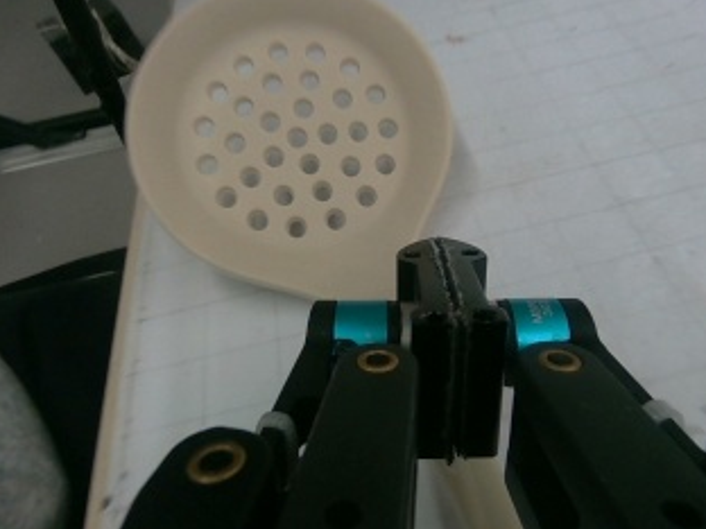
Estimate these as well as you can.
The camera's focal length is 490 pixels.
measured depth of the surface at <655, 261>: 14 centimetres
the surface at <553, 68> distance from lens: 20 centimetres
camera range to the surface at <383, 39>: 16 centimetres
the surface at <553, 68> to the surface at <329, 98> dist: 10 centimetres
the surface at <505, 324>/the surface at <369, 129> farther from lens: the surface at <369, 129>
